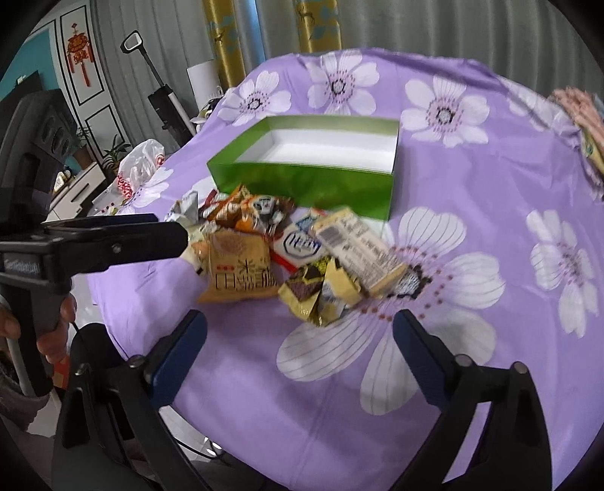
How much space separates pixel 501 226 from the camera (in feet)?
0.795

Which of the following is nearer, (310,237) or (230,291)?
(230,291)

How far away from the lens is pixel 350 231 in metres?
0.243

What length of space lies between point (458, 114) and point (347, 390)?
62.0cm

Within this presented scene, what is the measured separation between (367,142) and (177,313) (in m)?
0.417

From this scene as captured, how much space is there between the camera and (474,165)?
0.338 metres

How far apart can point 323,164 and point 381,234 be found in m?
0.192

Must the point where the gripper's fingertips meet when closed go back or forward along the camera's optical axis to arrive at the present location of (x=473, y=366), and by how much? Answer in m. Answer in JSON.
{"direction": "back", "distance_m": 0.071}

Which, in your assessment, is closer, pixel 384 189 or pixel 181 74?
pixel 384 189

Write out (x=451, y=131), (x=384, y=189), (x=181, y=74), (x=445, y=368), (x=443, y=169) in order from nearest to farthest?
(x=445, y=368)
(x=384, y=189)
(x=443, y=169)
(x=451, y=131)
(x=181, y=74)

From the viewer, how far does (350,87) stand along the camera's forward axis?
521mm

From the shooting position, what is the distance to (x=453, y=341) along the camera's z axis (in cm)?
16.7

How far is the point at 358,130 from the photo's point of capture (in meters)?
0.388

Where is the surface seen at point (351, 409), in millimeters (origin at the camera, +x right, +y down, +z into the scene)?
(38, 128, 147)

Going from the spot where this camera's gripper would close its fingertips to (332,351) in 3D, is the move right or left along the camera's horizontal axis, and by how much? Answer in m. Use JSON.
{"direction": "right", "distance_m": 0.024}

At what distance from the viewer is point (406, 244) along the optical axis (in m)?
0.251

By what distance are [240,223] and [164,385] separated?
0.795ft

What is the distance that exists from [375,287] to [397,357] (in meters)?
0.067

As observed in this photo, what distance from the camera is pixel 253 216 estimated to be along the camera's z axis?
27.0 cm

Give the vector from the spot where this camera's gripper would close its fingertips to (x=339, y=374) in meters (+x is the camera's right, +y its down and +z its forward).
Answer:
(0.028, 0.069, 0.040)

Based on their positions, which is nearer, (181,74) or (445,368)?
(445,368)

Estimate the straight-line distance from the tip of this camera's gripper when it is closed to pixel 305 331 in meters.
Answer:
0.082

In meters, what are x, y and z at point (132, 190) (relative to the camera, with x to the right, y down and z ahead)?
(-0.680, -0.222, 0.719)

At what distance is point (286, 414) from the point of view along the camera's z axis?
15.0cm

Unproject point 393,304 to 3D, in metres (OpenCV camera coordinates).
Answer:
(0.086, 0.056, 0.205)

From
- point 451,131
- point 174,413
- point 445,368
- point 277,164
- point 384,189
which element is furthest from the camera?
point 451,131
